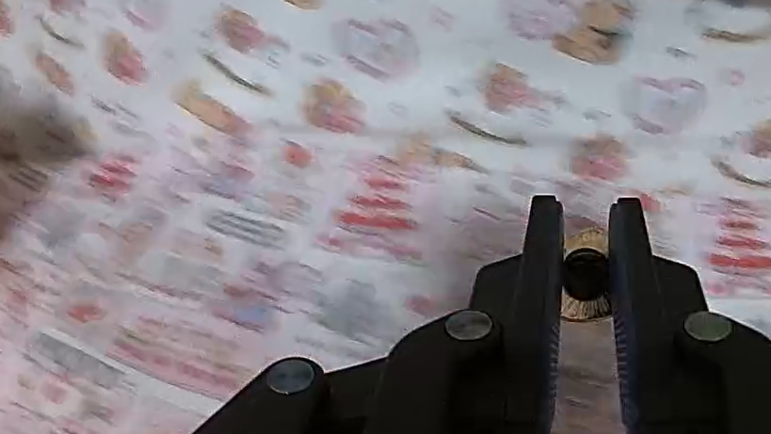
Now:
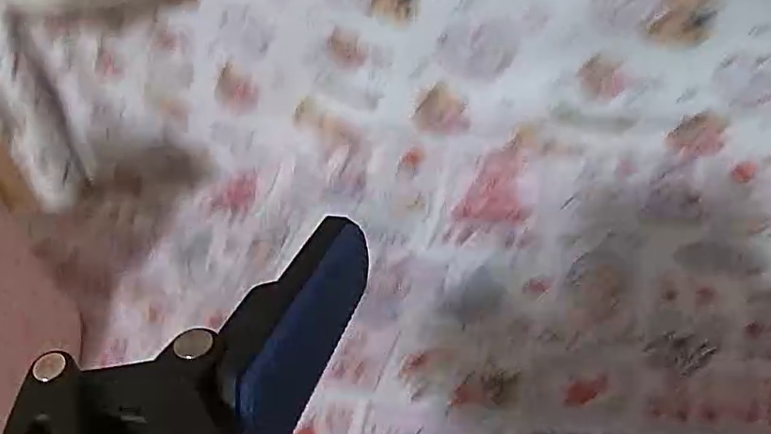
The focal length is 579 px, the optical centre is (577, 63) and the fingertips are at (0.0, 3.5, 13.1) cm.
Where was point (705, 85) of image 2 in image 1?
[612, 106]
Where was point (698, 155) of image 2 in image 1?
[599, 179]
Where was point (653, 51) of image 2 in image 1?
[562, 66]
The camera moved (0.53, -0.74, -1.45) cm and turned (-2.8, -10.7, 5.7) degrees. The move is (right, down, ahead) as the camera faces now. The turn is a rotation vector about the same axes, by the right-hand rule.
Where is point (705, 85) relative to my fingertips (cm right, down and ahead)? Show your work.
Match in image 1: (612, 106)
Lens distortion: too large to triangulate
Depth: about 27.2 cm
Right of the camera = (x - centre x) * depth / focal length = (705 - 577) * 27.2 / 579 = 6.0 cm
Down from the camera = (y - centre y) * depth / focal length = (85 - 63) * 27.2 / 579 = 1.0 cm
Offset = (right, down, depth) - fingertips = (6.0, 1.0, 27.2) - (0.0, 3.5, 13.1) = (6.0, -2.5, 14.1) cm
Between the fingers? no
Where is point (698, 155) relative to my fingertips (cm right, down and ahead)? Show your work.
Match in image 1: (599, 179)
Lens distortion: too large to triangulate
Depth: about 29.6 cm
Right of the camera: about 6.4 cm
Down from the camera: about 4.8 cm
Offset = (right, down, depth) - fingertips = (6.4, 4.8, 29.6) - (0.0, 3.5, 13.1) = (6.4, 1.3, 16.5) cm
Between the fingers? no
